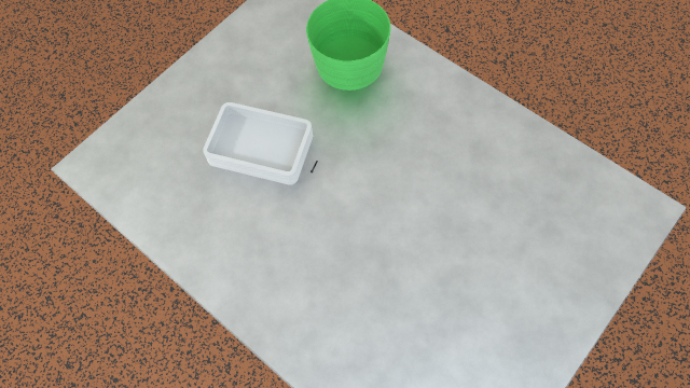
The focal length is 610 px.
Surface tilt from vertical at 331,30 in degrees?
8
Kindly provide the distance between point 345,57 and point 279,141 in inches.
8.4
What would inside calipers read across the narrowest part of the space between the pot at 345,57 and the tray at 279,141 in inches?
3.7
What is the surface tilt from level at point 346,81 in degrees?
82
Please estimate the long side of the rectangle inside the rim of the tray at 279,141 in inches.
5.8
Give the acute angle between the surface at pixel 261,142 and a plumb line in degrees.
90
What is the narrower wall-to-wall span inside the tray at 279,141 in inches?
3.8
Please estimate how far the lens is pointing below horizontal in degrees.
64
